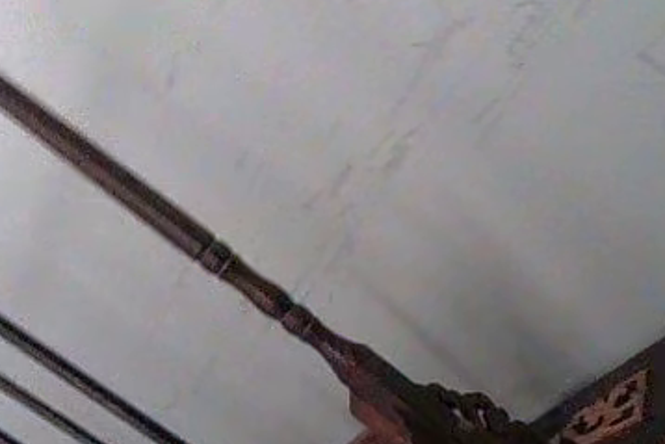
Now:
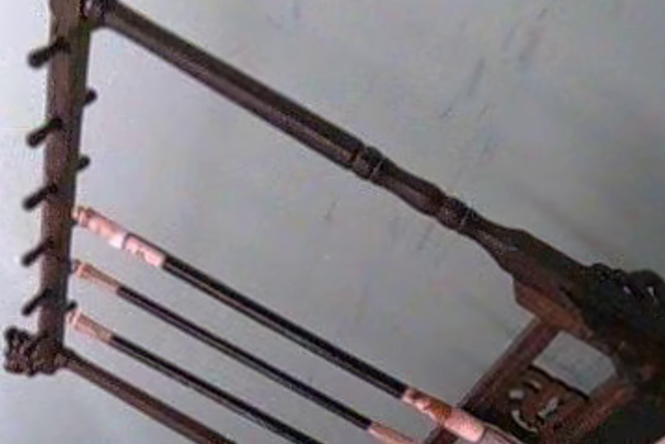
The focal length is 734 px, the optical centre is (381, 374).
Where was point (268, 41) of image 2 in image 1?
[136, 102]
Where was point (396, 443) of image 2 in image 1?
out of view
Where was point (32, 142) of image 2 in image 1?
out of view
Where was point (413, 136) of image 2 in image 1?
[274, 220]
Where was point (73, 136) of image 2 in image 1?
out of view
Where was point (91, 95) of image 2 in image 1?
out of view
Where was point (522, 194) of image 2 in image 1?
[375, 292]
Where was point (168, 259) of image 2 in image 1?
out of view
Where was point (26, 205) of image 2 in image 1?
out of view
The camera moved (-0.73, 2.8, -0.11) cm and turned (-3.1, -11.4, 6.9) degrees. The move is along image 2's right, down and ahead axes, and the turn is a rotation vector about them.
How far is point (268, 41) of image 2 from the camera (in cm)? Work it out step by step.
Match in image 1: (136, 102)
Lens distortion: small
Without the rotation = (136, 102) rotated by (3.1, 11.4, -6.9) degrees = (255, 93)
Parallax in y = 93 - 41 = 52 px
Pixels from centre = 93 - 374 = -281 px
Depth = (focal length * move down - pixels from centre * move ahead) / parallax = (734 * 2.8 - (-281) * (-0.11)) / 52 = (2055.2 - 30.91) / 52 = 2024.29 / 52 = 38.9 cm
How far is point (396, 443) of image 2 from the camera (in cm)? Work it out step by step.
Match in image 1: out of view, so can't triangulate
Estimated depth ≈ 40.2 cm
